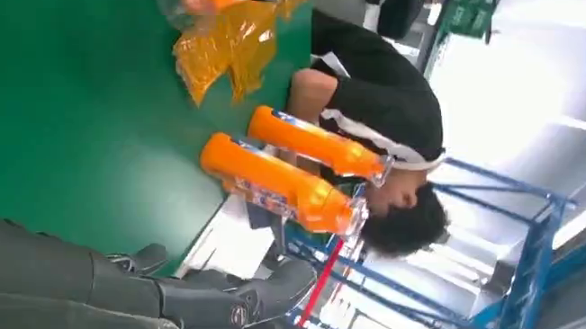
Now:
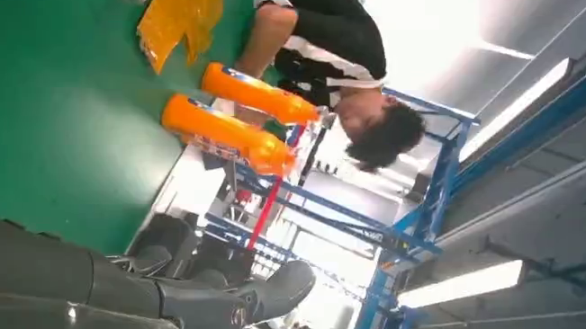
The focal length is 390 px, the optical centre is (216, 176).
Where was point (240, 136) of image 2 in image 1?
[288, 179]
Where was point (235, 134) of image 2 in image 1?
[281, 177]
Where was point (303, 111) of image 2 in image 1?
[363, 162]
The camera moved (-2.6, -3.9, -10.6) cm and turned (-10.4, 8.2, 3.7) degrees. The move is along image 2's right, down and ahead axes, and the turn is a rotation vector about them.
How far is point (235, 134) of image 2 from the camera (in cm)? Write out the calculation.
Same point in image 1: (281, 177)
Lens distortion: small
Corrected for the turn = (281, 177) rotated by (10.4, -8.2, -3.7) degrees = (223, 103)
Shift in y = 103 − 134 = -31 px
Pixels from centre = 103 − 176 = -73 px
Depth = (focal length × move down − pixels from centre × move ahead) ÷ shift = (390 × (-3.9) − (-73) × (-10.6)) ÷ (-31) = (-1521 − 773.8) ÷ (-31) = -2294.8 ÷ (-31) = 74.0 cm
